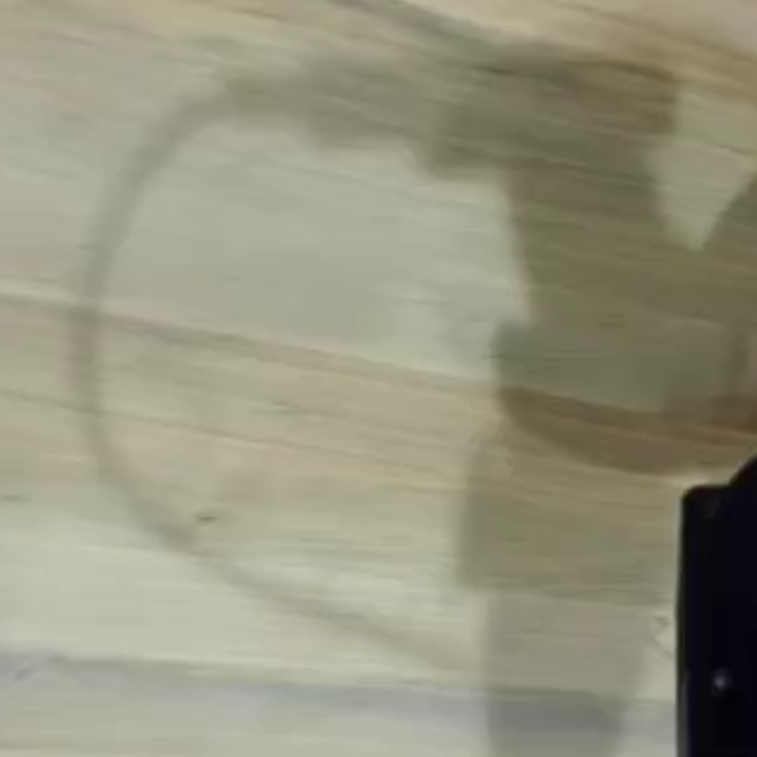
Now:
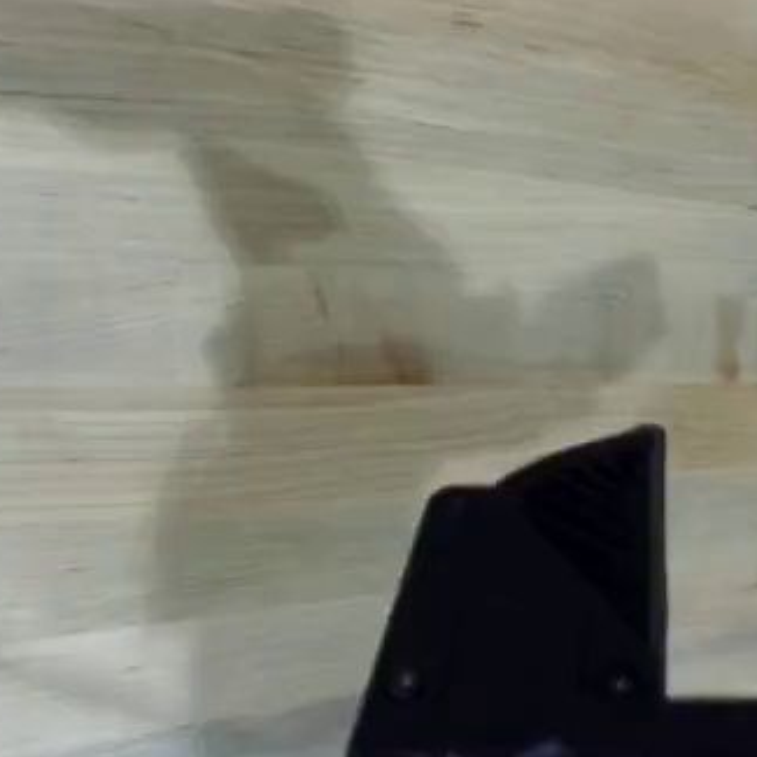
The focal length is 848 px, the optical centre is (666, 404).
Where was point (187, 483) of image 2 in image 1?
[611, 487]
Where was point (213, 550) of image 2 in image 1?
[616, 547]
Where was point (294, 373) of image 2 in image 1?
[708, 412]
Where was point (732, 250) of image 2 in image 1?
out of view
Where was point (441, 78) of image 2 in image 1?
out of view
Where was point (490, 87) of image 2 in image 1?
out of view
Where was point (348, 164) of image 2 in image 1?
out of view
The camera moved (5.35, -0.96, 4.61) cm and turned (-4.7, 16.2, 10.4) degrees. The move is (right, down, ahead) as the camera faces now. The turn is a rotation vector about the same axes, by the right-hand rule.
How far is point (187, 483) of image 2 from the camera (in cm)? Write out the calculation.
Same point in image 1: (611, 487)
Lens distortion: small
Without the rotation = (611, 487) rotated by (4.7, -16.2, -10.4) degrees = (372, 452)
Shift in x = 372 - 187 = 185 px
Pixels from centre = 372 - 666 = -294 px
Depth = (focal length × move right - pixels from centre × move ahead) / shift = (848 × 5.35 - (-294) × 4.61) / 185 = (4536.8 - (-1355.34)) / 185 = 5892.14 / 185 = 31.8 cm
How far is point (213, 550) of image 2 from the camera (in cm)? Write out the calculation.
Same point in image 1: (616, 547)
Lens distortion: small
Without the rotation = (616, 547) rotated by (4.7, -16.2, -10.4) degrees = (390, 511)
Shift in x = 390 - 213 = 177 px
Pixels from centre = 390 - 666 = -276 px
Depth = (focal length × move right - pixels from centre × move ahead) / shift = (848 × 5.35 - (-276) × 4.61) / 177 = (4536.8 - (-1272.36)) / 177 = 5809.16 / 177 = 32.8 cm
